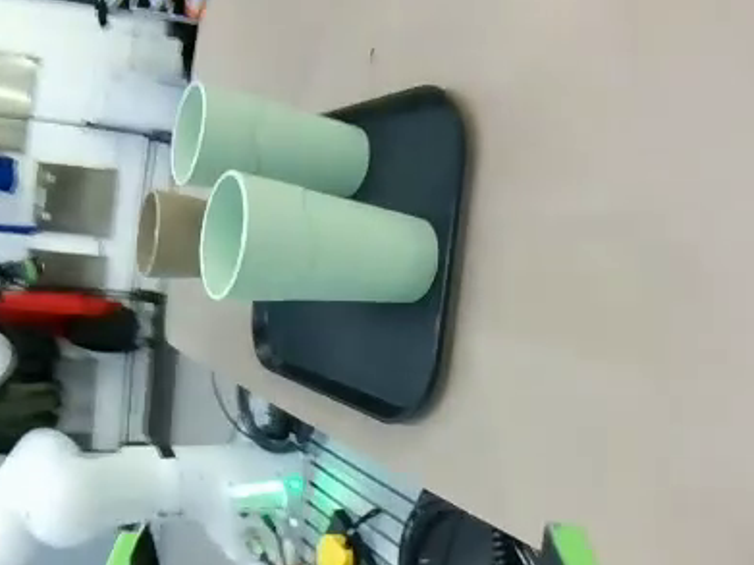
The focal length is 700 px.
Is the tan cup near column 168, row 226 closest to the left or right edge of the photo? left
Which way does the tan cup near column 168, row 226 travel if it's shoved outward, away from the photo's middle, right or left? left
